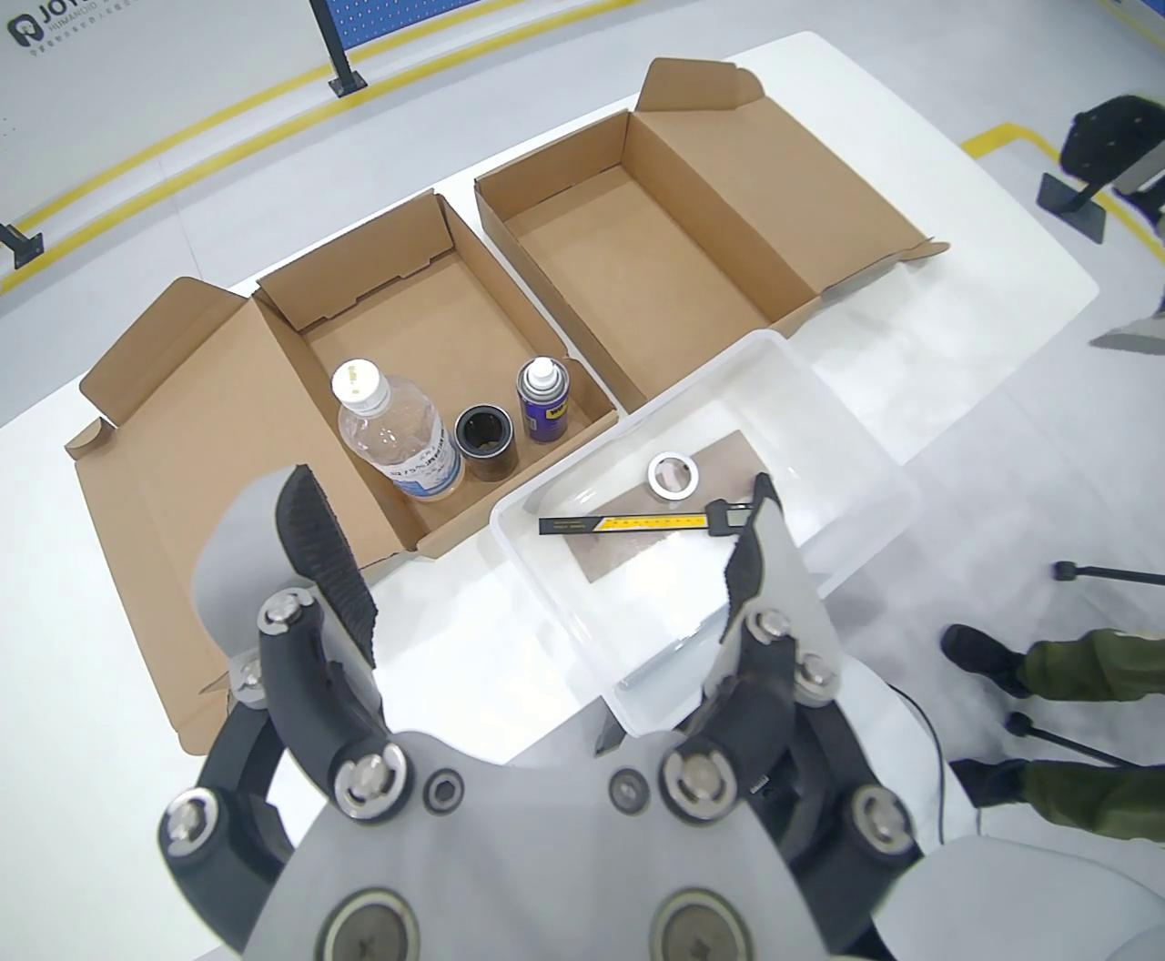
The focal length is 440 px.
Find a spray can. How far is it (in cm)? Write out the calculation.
Position in the image: (543, 399)
Edges: (520, 399), (569, 399)
Size in pixels = 569 - 520 = 49 px
Actual size ~ 4.0 cm
Distance = focal length * actual size / size in pixels = 440 * 4.0 / 49 = 35.9 cm
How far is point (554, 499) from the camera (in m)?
0.424
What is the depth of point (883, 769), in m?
0.689
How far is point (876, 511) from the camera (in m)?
0.368
